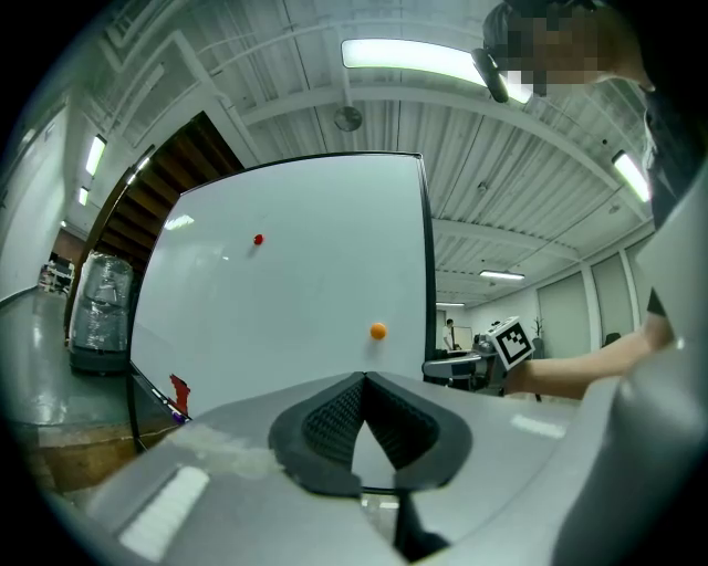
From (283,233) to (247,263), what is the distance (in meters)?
0.114

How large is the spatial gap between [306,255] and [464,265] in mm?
3936

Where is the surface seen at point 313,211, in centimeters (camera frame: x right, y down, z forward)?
(-10.7, -18.1, 38.5)

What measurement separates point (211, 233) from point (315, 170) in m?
0.372

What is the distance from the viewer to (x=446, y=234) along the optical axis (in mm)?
2231

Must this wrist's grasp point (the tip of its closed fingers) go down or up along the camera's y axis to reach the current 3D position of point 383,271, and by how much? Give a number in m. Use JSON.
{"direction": "up", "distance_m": 0.080}

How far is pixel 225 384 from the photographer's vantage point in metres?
0.280

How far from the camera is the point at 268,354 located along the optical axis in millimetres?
298

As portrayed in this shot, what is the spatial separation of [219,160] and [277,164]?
166.7 cm

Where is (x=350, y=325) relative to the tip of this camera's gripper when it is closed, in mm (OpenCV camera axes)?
(-20, 23, 193)

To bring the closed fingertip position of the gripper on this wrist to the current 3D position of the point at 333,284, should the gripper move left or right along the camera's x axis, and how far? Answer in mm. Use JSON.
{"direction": "left", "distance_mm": 54}

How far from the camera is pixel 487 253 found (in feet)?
9.051

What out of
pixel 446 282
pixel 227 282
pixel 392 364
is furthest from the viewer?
pixel 446 282

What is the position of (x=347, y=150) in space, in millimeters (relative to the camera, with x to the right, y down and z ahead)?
(-90, -1351, 1415)

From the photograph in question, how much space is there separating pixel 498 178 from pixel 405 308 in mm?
2228

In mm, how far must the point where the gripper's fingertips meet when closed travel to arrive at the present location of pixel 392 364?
199

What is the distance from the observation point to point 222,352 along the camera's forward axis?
0.988ft

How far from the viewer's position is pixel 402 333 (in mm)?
293

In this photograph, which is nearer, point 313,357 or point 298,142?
point 313,357

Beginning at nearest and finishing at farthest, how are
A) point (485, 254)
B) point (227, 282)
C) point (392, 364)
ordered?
point (392, 364) < point (227, 282) < point (485, 254)

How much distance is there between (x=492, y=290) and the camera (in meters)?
3.764

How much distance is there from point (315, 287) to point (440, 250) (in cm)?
316.8

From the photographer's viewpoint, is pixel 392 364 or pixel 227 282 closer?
pixel 392 364

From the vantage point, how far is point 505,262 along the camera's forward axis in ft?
9.556

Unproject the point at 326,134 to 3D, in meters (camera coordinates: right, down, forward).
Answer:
(-0.281, -1.415, 1.240)

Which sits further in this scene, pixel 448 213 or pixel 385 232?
pixel 448 213

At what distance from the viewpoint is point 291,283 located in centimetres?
33.6
